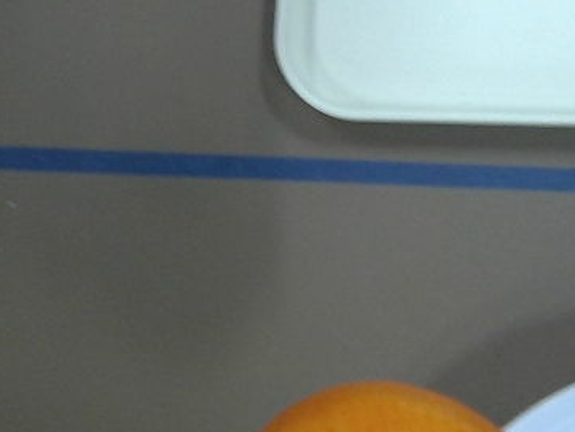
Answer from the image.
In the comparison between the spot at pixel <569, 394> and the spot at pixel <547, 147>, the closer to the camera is the spot at pixel <569, 394>.
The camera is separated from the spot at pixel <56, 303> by 11.9 inches.
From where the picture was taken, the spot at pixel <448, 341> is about 11.6 inches away.
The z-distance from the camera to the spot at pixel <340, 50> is 12.2 inches.
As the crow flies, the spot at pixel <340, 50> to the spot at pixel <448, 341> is 5.0 inches.
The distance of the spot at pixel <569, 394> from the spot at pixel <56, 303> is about 7.8 inches.
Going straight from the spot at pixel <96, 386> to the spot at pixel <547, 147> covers 8.1 inches.
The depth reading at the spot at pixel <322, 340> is 11.6 inches.
